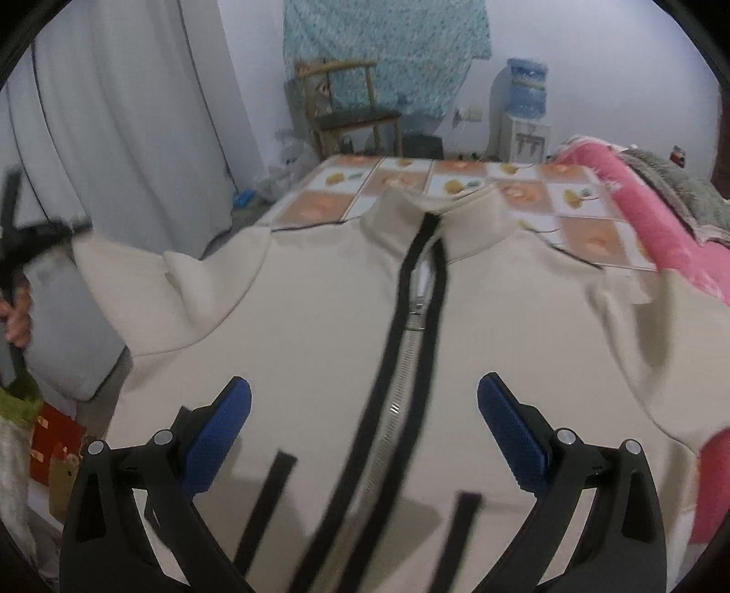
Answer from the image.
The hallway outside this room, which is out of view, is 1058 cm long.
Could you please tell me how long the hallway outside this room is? The hallway outside this room is 1058 cm long.
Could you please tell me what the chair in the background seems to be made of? The chair's frame seems to be made of wood.
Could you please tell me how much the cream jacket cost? I'm sorry, but the jacket's price can't be told from this photo.
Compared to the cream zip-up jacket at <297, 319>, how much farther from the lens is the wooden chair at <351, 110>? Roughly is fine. Estimated 111 cm.
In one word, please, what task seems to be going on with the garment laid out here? Folding
